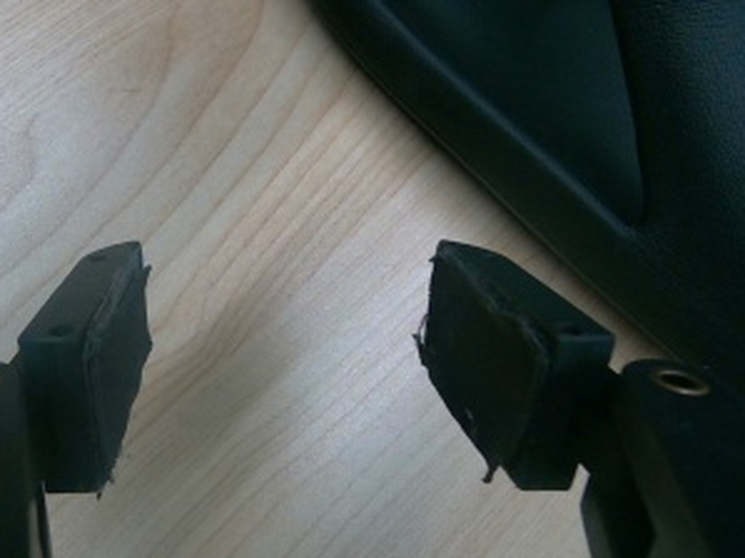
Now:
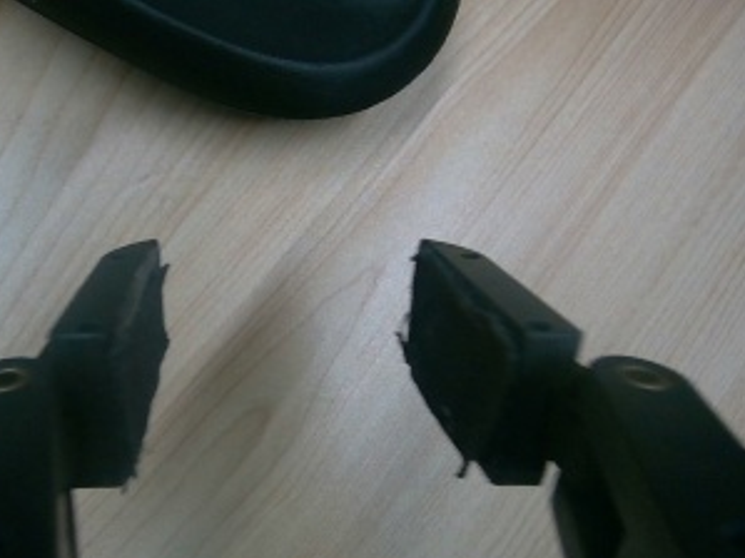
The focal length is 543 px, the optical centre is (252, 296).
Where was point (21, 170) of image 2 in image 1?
[280, 108]
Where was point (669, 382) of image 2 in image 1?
on the gripper
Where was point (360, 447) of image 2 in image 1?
hidden
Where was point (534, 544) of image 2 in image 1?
hidden
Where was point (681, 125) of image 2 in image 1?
out of view
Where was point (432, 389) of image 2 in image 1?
on the gripper
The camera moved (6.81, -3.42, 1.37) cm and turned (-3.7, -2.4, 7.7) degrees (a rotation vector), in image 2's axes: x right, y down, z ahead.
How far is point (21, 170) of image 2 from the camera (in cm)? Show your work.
Same point in image 1: (280, 108)
Lens distortion: small
With the camera's turn undone = (280, 108) rotated by (3.7, 2.4, -7.7) degrees = (275, 64)
Disparity in x = 275 - 21 = 254 px
Pixels from centre = 275 - 252 = 23 px
Depth = (focal length * move right - pixels from centre * move ahead) / disparity = (543 * 6.81 - 23 * 1.37) / 254 = (3697.83 - 31.51) / 254 = 3666.32 / 254 = 14.4 cm
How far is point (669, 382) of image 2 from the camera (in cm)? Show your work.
Same point in image 1: it moves with the camera, so can't triangulate
Depth ~ 7.0 cm
